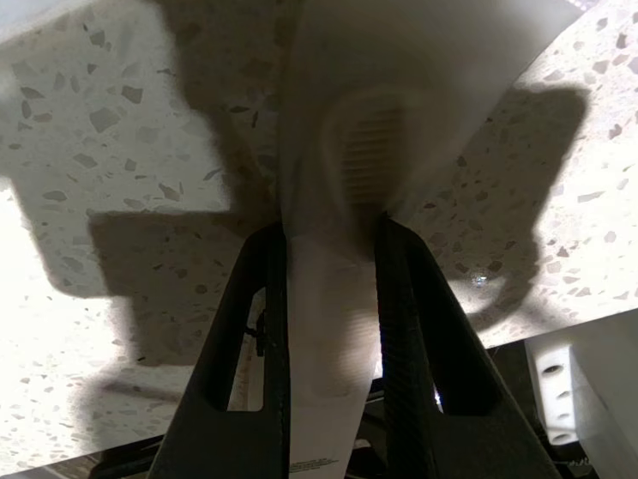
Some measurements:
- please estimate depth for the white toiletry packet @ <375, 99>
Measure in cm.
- 11.3 cm
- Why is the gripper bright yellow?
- It isn't yellow; the gripper is black.
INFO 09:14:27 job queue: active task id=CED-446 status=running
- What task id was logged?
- The logged task id is CED-446.
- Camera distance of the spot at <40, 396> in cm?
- 16.8 cm
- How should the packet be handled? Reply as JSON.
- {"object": "pale packet", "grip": "gentle pinch from both sides", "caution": "avoid tearing or crushing the thin wrapping"}
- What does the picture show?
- A black two-fingered gripper holds a pale packet, with a ribbed shape showing inside it, over a white speckled surface.
